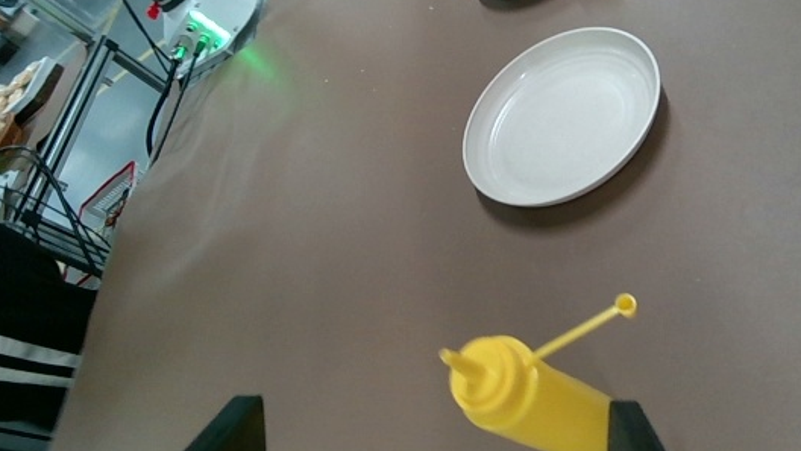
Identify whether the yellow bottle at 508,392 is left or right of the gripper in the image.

Right

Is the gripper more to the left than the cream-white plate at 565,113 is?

Yes

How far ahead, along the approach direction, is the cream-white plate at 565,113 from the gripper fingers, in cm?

40.9 cm

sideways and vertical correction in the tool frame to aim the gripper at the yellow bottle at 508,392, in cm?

Right 2.6 cm and down 4.6 cm

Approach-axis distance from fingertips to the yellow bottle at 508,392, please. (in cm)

11.1 cm

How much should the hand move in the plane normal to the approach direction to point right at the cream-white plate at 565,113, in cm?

Right 9.6 cm and up 9.4 cm

